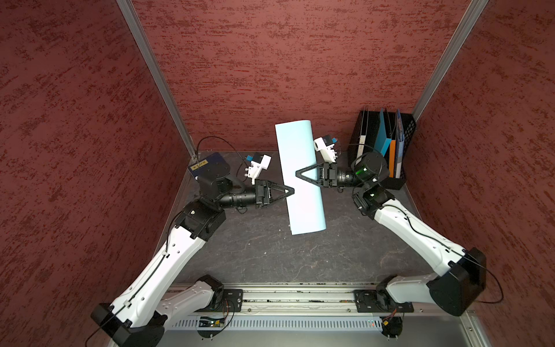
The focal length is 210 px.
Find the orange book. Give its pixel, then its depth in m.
(393, 142), 0.885 m
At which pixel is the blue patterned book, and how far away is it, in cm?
(399, 135), 92.4 cm
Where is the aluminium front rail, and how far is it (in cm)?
(264, 308), 74.3 cm
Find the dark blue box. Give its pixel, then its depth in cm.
(213, 167), 46.8 cm
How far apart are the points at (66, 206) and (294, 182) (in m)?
0.592
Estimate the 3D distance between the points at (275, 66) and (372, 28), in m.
0.389
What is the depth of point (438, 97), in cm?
91.6
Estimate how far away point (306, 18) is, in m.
0.744
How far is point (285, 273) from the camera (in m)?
0.817
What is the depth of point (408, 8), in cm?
72.7
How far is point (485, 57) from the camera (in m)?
0.702
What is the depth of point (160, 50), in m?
0.833
